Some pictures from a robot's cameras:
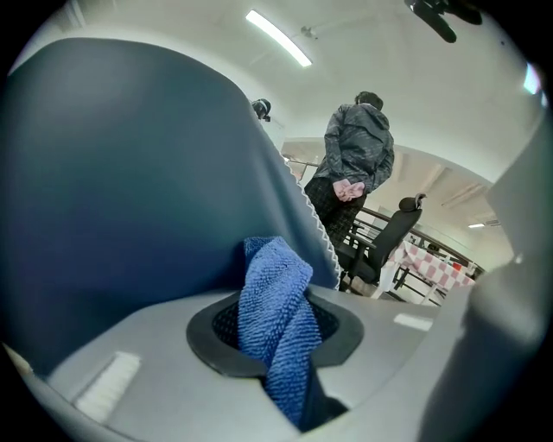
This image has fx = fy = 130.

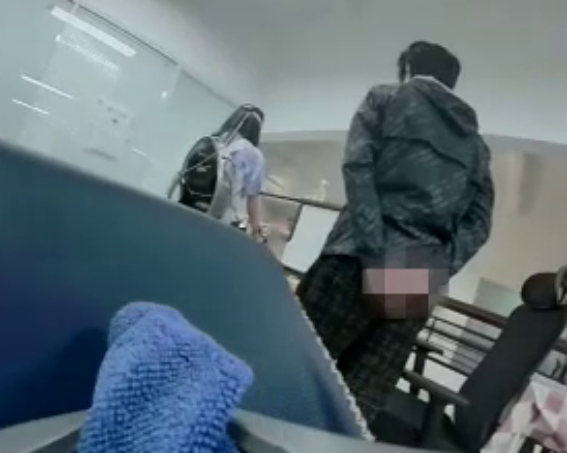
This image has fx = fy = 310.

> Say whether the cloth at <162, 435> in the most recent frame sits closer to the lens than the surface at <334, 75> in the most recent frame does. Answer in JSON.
{"answer": true}
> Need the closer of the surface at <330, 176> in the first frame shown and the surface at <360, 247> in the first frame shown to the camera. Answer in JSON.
{"answer": "surface at <330, 176> in the first frame shown"}
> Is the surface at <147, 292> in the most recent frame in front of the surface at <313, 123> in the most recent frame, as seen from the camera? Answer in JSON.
{"answer": true}
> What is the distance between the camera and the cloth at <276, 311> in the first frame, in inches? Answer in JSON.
{"answer_in": 2.7}
